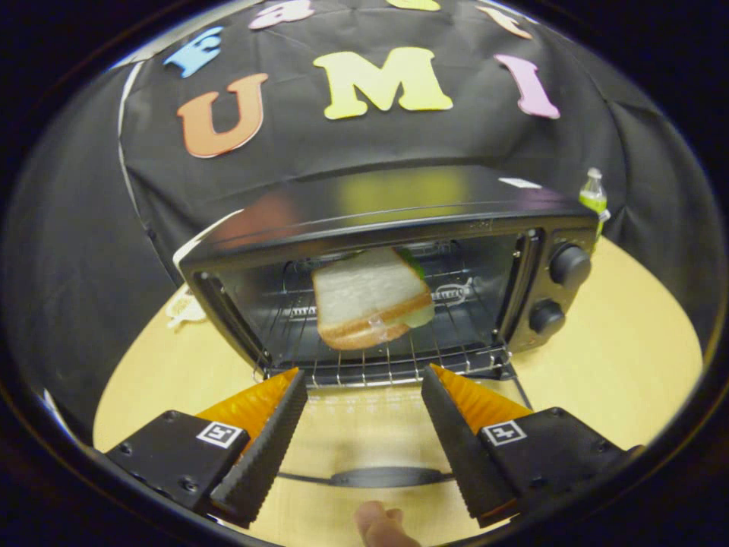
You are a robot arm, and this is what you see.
What's the depth of the toaster oven seen at (x=389, y=219) in this frame? I need it in centimeters. Digits only. Answer: 12.3
What's the distance from my viewpoint to the spot at pixel (x=229, y=118)? I need it in centimeters. Digits only. Answer: 45.2
How far does the camera sit from the spot at pixel (x=482, y=117)? I need it in centimeters. Digits only. Answer: 45.7
Compute the norm of the vector from the spot at pixel (x=482, y=117) to the toaster oven seen at (x=389, y=219). I need it in centimeters. Digits only. Answer: 63.2
How far off is the spot at pixel (x=361, y=105) from whoever took this picture? I need it in centimeters. Digits only. Answer: 46.8
